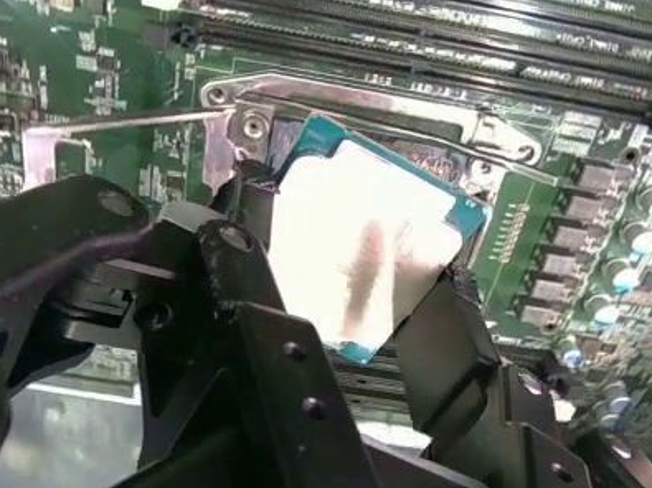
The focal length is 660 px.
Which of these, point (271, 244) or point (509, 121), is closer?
point (271, 244)

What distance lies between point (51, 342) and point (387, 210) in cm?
7.2

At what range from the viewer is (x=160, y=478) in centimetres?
6.6

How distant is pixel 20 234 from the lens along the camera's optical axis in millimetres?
85

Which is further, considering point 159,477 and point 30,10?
point 30,10

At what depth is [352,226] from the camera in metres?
0.138

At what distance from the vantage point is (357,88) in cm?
19.1

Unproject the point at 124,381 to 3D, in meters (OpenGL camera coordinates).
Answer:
(-0.078, -0.053, -0.249)

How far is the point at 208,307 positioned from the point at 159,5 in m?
0.097

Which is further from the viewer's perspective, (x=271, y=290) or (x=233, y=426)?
(x=271, y=290)

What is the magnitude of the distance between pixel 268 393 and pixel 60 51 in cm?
15.0

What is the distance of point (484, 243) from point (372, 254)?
0.087 metres

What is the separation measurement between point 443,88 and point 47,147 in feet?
0.355

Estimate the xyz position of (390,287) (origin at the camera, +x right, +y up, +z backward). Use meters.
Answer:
(0.014, -0.010, -0.145)

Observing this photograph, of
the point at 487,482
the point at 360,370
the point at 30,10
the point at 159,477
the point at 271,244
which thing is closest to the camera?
the point at 159,477

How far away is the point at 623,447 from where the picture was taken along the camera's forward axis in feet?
0.368

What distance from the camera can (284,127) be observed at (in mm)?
194

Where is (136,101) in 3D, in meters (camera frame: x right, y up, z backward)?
(-0.056, 0.042, -0.195)

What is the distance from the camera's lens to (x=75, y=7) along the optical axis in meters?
0.180

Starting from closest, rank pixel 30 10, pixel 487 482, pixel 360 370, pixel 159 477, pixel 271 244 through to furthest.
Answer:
pixel 159 477 → pixel 487 482 → pixel 271 244 → pixel 30 10 → pixel 360 370

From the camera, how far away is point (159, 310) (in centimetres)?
11.0

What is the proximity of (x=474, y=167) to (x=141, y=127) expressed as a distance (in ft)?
0.330

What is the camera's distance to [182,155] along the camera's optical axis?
0.203 meters
